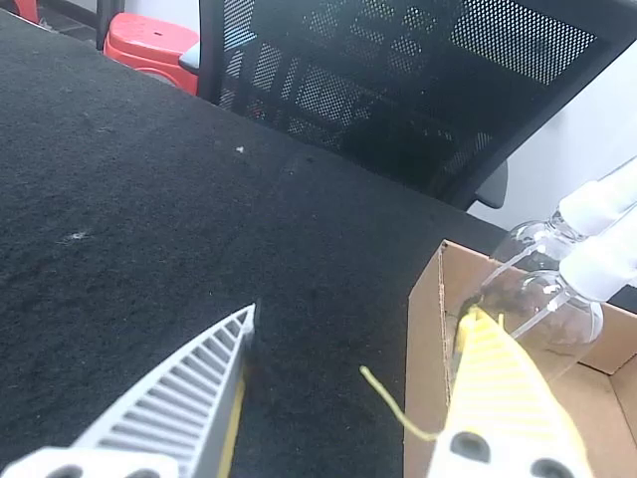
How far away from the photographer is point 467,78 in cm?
48.7

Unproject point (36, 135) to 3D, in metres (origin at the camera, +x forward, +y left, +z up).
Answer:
(0.298, 0.178, 0.064)

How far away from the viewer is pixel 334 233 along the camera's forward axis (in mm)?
328

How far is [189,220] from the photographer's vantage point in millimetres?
288

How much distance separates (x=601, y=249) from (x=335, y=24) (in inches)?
15.83

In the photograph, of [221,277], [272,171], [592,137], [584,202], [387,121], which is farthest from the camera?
[592,137]

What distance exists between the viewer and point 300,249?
0.991ft

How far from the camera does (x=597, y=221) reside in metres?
0.191

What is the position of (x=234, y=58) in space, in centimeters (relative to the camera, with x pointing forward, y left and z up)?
(55.2, 8.9, 21.2)

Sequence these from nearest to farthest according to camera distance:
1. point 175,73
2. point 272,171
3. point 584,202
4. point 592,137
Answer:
point 584,202
point 272,171
point 175,73
point 592,137

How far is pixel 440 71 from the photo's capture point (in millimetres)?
490

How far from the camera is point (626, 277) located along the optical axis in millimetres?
172

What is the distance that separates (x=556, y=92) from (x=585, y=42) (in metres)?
0.053

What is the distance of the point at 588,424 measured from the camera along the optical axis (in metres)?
0.269

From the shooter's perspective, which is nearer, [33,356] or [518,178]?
[33,356]

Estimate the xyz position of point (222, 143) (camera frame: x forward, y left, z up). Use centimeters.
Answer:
(36.5, 6.9, 7.2)

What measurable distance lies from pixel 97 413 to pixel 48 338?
4.3 centimetres

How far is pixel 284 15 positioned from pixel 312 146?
7.39 inches

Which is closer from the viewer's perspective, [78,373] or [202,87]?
[78,373]

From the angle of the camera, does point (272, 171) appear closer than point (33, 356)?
No

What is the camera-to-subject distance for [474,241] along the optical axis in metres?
0.383

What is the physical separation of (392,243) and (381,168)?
268 mm

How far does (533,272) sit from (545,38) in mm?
341
